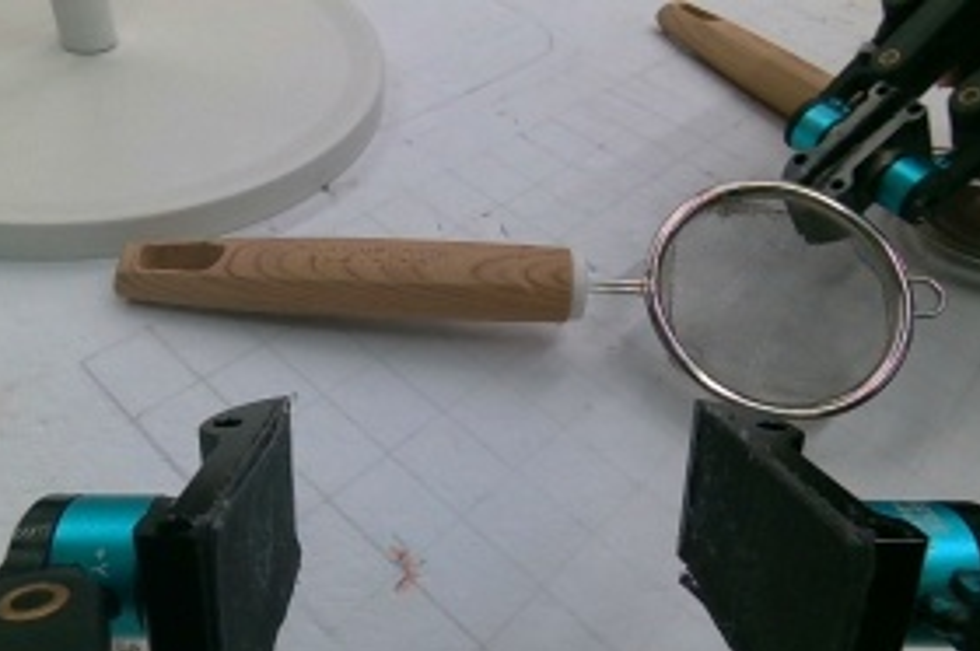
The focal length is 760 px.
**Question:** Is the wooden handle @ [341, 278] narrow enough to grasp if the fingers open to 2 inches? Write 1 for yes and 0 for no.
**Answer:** 1

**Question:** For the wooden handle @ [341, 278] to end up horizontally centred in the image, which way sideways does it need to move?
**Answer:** right

